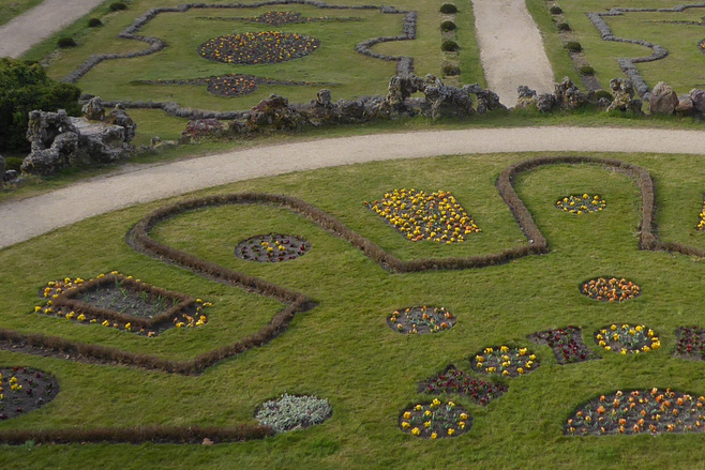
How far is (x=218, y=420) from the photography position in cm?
1495

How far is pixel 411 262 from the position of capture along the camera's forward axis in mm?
19017

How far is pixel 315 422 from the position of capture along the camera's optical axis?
48.3ft

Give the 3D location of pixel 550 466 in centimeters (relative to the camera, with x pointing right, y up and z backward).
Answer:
(275, -320, -1319)

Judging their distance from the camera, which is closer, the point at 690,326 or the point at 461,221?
the point at 690,326

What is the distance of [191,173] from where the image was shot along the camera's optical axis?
24446 mm

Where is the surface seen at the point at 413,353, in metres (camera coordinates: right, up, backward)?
(1.05, -1.96, -16.13)

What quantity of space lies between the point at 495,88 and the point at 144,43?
13.6 m

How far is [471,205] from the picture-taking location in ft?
71.1

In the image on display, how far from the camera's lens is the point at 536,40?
35341 mm

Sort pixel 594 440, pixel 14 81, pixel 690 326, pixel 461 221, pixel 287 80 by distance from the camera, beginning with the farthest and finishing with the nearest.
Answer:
pixel 287 80 → pixel 14 81 → pixel 461 221 → pixel 690 326 → pixel 594 440

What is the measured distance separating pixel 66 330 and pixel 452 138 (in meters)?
11.9

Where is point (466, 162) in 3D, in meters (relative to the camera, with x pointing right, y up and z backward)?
(2.91, 1.85, -24.13)

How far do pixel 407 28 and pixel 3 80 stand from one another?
51.2 feet

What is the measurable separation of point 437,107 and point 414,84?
163cm

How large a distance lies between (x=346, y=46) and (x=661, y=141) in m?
14.3

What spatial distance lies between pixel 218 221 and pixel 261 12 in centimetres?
2057

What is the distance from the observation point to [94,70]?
110 ft

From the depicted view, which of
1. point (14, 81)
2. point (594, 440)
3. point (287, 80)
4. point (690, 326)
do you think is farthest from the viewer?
point (287, 80)

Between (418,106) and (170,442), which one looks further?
(418,106)

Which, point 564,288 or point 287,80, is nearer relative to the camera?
point 564,288

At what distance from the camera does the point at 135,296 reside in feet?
61.7

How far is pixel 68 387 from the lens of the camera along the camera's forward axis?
53.1 feet
